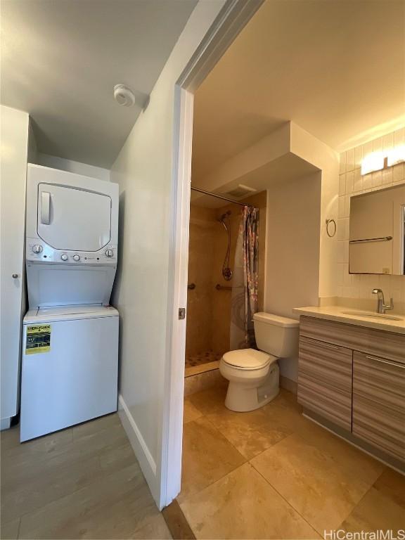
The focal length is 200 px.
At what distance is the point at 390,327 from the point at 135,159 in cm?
202

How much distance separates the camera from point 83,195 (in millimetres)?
1622

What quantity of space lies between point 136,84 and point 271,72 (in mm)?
818

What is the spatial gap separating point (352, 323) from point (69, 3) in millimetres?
2221

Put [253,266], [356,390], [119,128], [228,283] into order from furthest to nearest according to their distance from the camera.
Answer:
[228,283] > [253,266] > [119,128] > [356,390]

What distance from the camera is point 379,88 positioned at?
51.1 inches

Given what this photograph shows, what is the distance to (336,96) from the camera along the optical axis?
53.5 inches

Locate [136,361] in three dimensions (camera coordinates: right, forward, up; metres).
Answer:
(-0.46, 1.40, -0.64)

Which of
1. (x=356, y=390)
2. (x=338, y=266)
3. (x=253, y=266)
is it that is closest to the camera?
(x=356, y=390)

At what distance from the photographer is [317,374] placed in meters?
1.51

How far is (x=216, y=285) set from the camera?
289 cm

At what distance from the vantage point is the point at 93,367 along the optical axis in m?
1.57

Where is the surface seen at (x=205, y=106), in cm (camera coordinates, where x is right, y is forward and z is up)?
(2, 146, 118)

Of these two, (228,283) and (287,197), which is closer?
(287,197)

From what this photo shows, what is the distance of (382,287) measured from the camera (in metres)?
1.70

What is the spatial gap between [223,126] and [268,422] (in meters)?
2.39

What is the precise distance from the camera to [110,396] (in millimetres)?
1637

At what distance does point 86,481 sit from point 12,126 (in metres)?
2.31

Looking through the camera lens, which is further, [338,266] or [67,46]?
[338,266]

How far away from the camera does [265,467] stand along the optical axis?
120 centimetres

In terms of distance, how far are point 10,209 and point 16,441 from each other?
1.59 m

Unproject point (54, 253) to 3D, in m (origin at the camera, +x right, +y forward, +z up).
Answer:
(-1.10, 1.51, 0.12)

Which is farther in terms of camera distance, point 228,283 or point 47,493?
point 228,283
